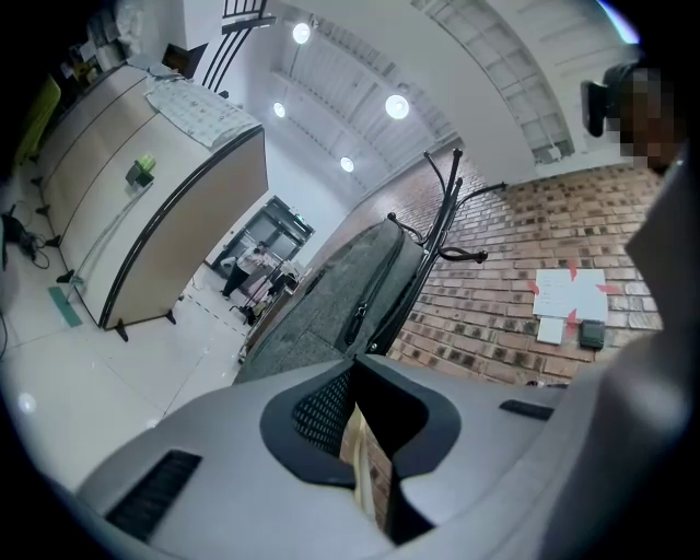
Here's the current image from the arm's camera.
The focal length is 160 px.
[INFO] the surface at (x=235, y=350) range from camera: 6.0 feet
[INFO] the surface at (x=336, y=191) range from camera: 16.9 feet
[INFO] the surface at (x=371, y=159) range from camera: 13.7 feet
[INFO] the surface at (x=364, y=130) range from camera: 11.5 feet
